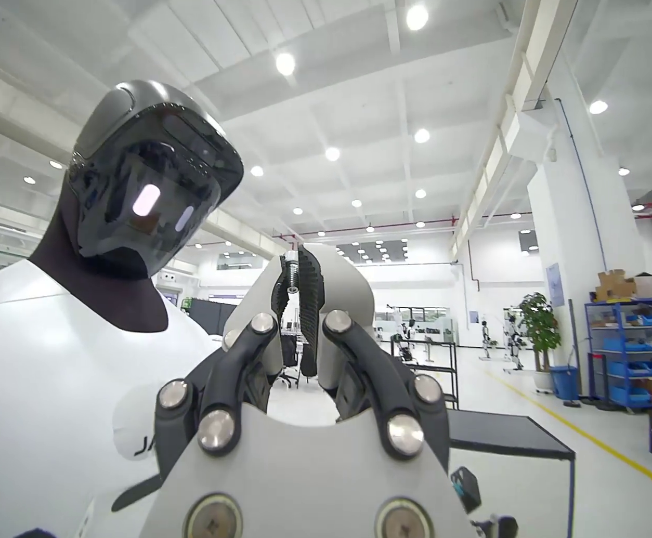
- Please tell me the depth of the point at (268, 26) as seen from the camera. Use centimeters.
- Approximately 285.4 cm.
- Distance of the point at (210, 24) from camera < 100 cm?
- no
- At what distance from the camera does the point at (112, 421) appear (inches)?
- Somewhere near 7.2 in.
